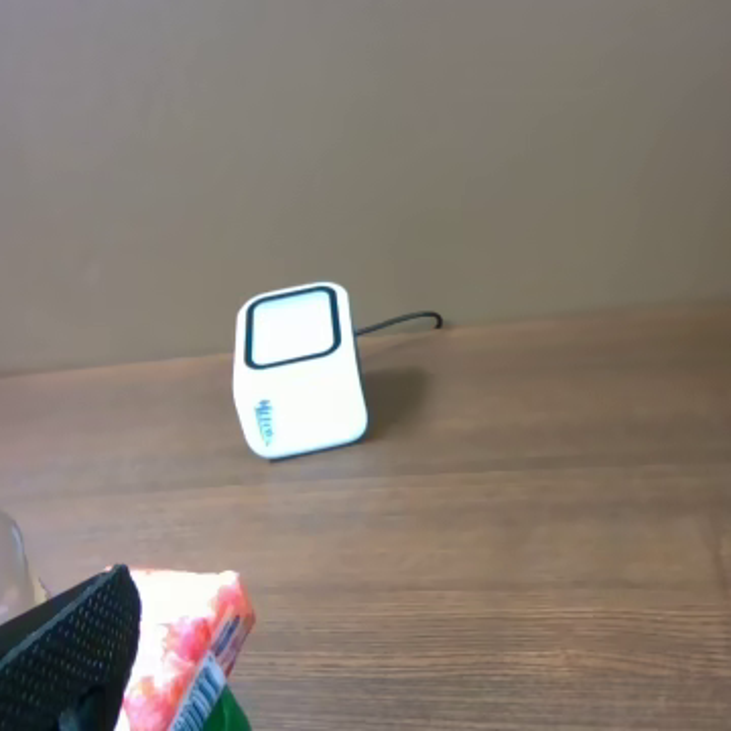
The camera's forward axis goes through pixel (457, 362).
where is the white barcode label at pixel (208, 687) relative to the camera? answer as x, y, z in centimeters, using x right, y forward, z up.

(-7.3, 19.2, -9.5)

